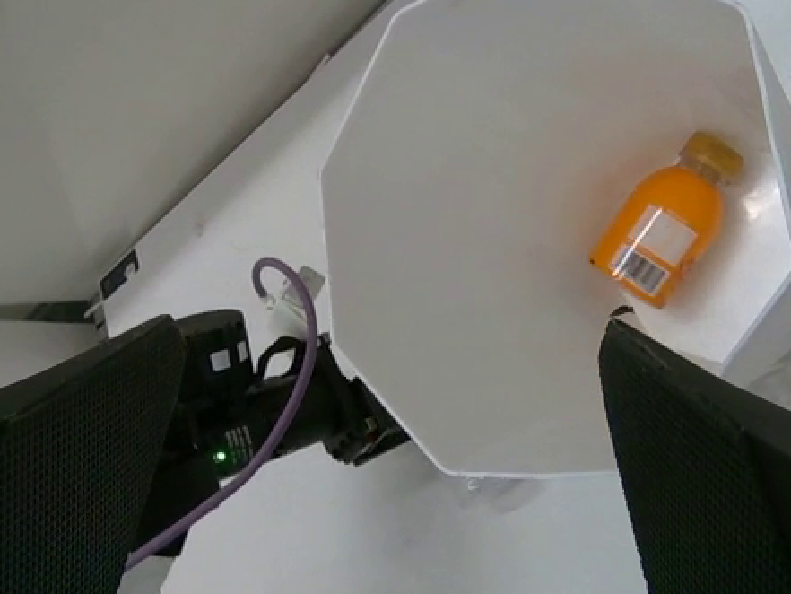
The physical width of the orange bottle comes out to 62mm.
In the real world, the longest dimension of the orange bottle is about 113mm.
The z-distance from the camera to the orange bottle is 461mm.
